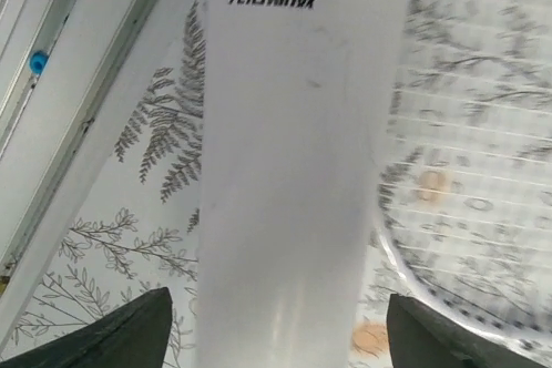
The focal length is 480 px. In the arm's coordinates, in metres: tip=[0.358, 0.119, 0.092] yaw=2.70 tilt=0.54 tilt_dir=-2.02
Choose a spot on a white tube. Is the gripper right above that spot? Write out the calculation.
White tube: pixel (299, 61)
Spot straight below the gripper: (278, 244)
Offset right in the image ≈ 0.009 m
Offset up in the image ≈ 0.074 m
Image right, in the arm's axes = (cos(yaw), sin(yaw)) = (cos(2.70), sin(2.70)) = (-0.904, 0.427)
Image up, in the arm's axes = (-sin(yaw), cos(yaw)) = (-0.427, -0.904)
Move = offset right × image right + offset up × image up = 0.009 × (-0.904, 0.427) + 0.074 × (-0.427, -0.904) = (-0.040, -0.063) m
New position = tip + move = (0.358, 0.119) + (-0.040, -0.063) = (0.318, 0.056) m
Length of the move = √((-0.040)² + (-0.063)²) = 0.075 m
Lined up (within 0.02 m)? 0.075 ≥ 0.02, so no
